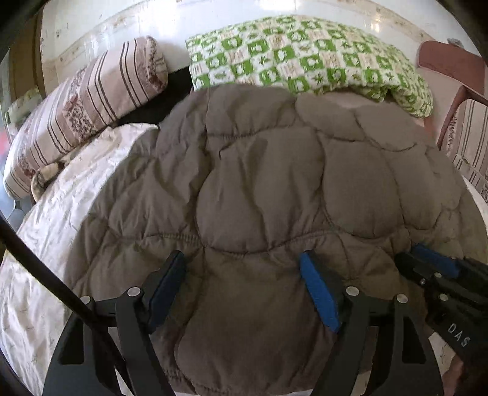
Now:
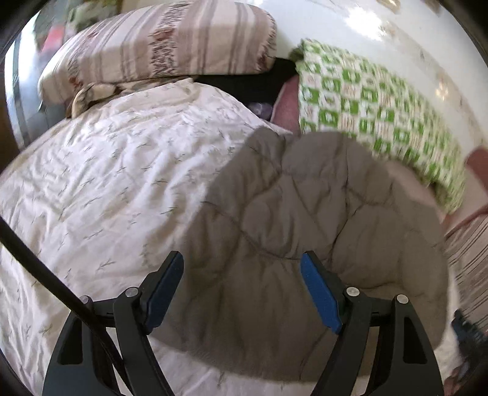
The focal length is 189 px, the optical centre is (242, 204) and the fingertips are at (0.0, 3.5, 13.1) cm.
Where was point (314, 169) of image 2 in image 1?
[174, 137]
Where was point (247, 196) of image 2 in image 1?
[116, 194]
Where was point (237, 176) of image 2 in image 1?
[109, 181]
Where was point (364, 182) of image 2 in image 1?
[229, 117]
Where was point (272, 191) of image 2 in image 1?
[139, 179]
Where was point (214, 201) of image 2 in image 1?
[94, 211]
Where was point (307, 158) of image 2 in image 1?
[169, 134]
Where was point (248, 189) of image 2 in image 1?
[117, 188]
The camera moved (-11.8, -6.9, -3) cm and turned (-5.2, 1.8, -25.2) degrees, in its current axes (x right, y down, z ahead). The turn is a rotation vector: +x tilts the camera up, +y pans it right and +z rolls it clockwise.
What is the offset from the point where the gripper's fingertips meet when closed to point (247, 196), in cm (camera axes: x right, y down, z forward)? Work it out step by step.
Match in image 1: (116, 194)
Lens distortion: too large to triangulate
Depth ≈ 18.2 cm
Right of the camera = (x − centre x) × depth ÷ focal length = (247 − 242) × 18.2 ÷ 189 = 0.5 cm
Down from the camera = (y − centre y) × depth ÷ focal length = (196 − 204) × 18.2 ÷ 189 = -0.8 cm
From the fingertips = (right, down, depth) − fingertips = (0.5, -0.8, 18.2) − (0.0, 3.5, 13.1) = (0.5, -4.3, 5.1) cm
Between the fingers? no
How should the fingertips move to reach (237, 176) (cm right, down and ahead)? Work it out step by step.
Match in image 1: (109, 181)
Lens distortion: too large to triangulate
Depth ≈ 19.2 cm
Right of the camera = (x − centre x) × depth ÷ focal length = (237 − 242) × 19.2 ÷ 189 = -0.5 cm
Down from the camera = (y − centre y) × depth ÷ focal length = (176 − 204) × 19.2 ÷ 189 = -2.8 cm
From the fingertips = (right, down, depth) − fingertips = (-0.5, -2.8, 19.2) − (0.0, 3.5, 13.1) = (-0.5, -6.3, 6.1) cm
Between the fingers? no
